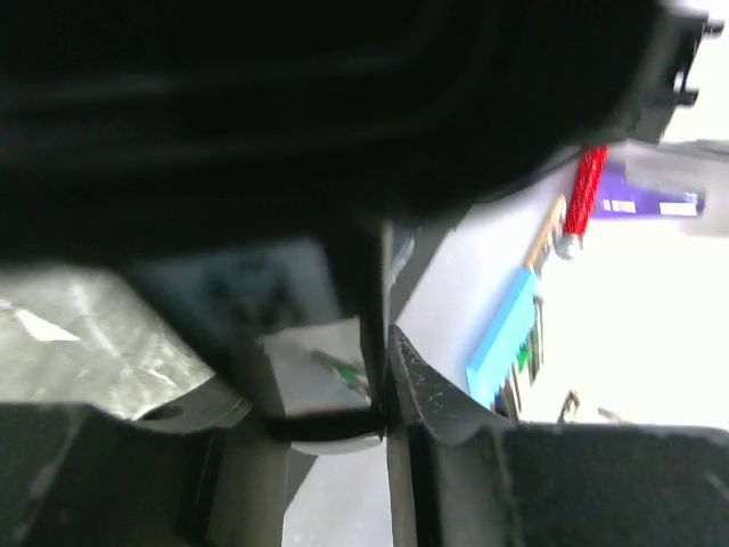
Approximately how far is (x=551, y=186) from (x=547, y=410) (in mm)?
505

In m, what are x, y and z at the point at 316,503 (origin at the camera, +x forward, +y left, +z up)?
(0.378, 0.040, -0.193)

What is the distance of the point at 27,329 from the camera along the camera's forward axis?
0.164 m

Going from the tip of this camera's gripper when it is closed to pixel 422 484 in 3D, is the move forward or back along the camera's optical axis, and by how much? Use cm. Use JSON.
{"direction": "back", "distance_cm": 10.0}

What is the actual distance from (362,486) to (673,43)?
1.439ft

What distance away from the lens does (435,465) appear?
4.1cm

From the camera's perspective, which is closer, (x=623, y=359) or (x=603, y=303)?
(x=603, y=303)

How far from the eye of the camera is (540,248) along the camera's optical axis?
0.702m

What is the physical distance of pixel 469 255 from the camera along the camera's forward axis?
0.491 meters

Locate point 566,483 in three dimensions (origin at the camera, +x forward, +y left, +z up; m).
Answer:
(0.031, -0.014, -0.014)

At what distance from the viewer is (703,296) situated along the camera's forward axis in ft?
3.300

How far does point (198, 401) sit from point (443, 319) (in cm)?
42.1

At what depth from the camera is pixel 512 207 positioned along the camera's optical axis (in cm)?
55.9

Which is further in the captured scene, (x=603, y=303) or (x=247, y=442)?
(x=603, y=303)

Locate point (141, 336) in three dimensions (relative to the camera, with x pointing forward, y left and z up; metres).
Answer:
(0.202, 0.101, -0.027)

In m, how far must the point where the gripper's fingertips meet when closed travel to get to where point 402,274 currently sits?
0.228

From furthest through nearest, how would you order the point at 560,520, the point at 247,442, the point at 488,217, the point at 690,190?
the point at 690,190 → the point at 488,217 → the point at 247,442 → the point at 560,520

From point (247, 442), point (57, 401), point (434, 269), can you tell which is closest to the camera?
point (247, 442)

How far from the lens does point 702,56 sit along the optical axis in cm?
29.2

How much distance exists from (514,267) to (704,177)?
391 millimetres

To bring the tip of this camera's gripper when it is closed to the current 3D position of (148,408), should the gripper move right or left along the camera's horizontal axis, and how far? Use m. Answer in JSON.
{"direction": "left", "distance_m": 0.099}

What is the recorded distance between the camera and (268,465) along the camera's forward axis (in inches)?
2.67

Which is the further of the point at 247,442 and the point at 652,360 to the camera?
the point at 652,360

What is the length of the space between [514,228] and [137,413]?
50.7cm

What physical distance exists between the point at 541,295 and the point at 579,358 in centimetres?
57.7

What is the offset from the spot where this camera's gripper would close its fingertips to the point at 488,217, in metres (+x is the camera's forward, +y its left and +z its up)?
(0.352, -0.147, 0.084)

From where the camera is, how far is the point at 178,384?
227mm
